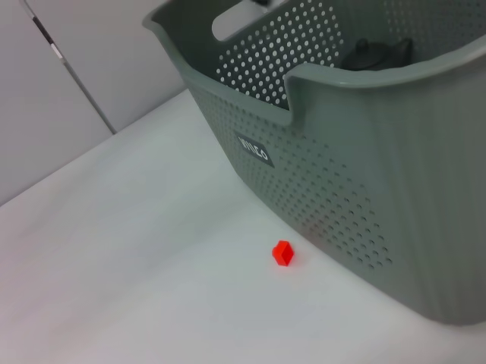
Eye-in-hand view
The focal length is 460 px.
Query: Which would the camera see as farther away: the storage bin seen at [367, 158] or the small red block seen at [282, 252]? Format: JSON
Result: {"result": "small red block"}
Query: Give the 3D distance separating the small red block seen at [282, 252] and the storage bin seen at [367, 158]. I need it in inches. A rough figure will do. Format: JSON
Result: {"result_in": 7}
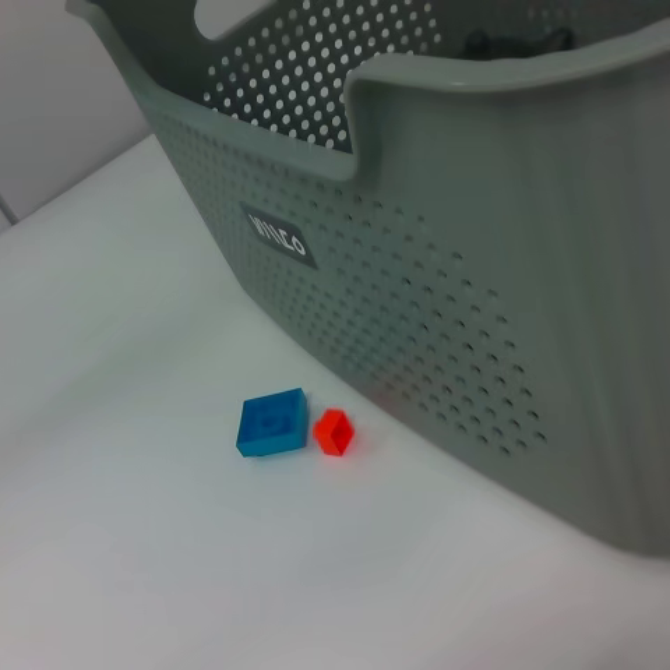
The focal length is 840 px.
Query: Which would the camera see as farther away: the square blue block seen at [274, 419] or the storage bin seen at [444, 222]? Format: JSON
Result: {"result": "square blue block"}
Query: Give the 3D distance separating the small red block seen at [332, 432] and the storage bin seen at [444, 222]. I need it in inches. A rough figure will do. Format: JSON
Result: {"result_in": 7}
